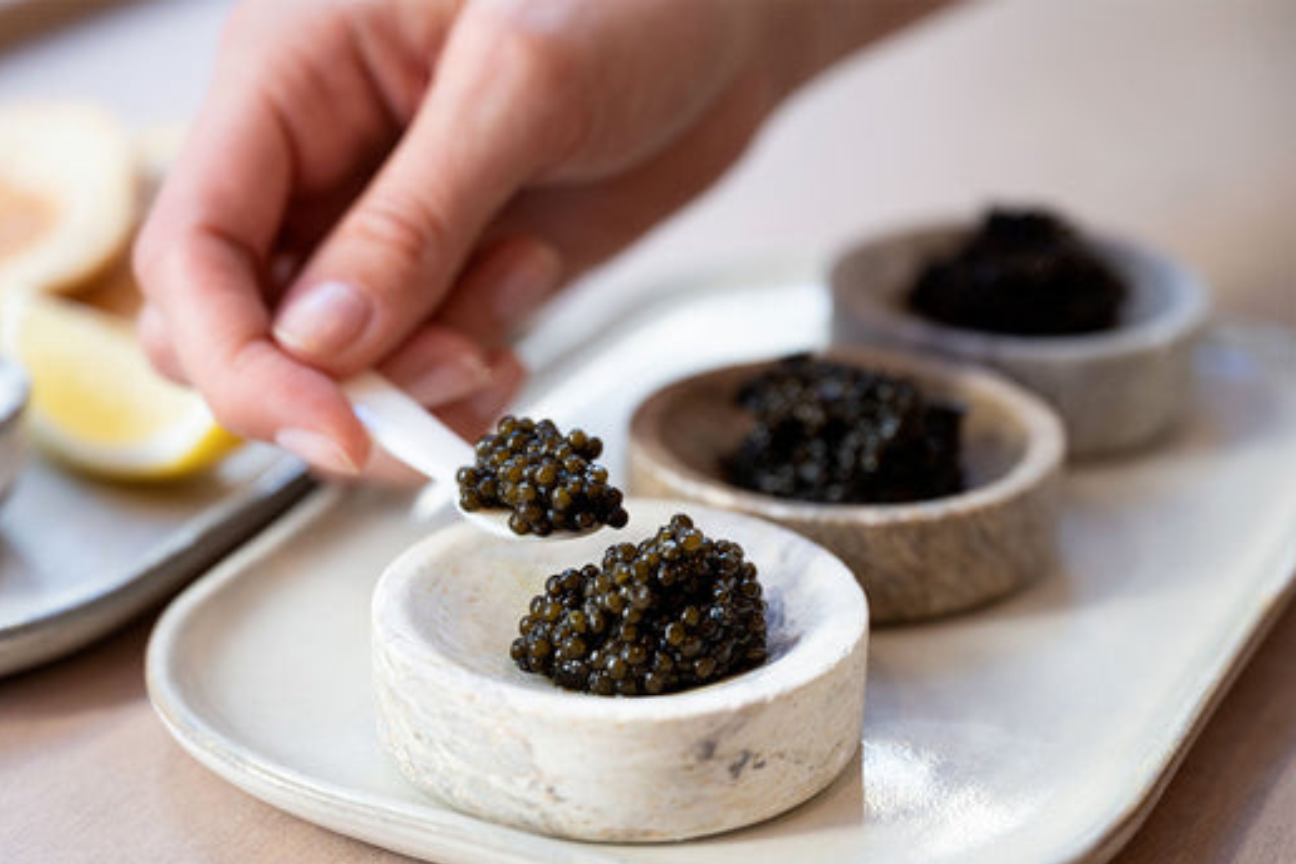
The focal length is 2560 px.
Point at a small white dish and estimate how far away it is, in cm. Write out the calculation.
Position in the image: (599, 737)
Opposite edges: (378, 681), (860, 702)
Size in the image = sqrt((860 - 378)^2 + (702 - 681)^2) = 482 px
Actual size: about 7.7 cm
Depth = focal length * actual size / size in the image = 2560 * 7.7 / 482 = 40.9 cm
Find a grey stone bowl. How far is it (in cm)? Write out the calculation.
Position in the image: (885, 533)
Opposite edges: (634, 438), (1056, 518)
Size in the image = sqrt((1056 - 634)^2 + (518 - 438)^2) = 430 px
Actual size: about 8.1 cm
Depth = focal length * actual size / size in the image = 2560 * 8.1 / 430 = 48.2 cm
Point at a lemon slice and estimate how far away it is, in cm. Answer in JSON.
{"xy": [104, 393], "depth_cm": 54.8}
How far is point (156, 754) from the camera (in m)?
0.450
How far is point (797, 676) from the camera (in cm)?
40.6
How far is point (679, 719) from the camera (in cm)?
39.7
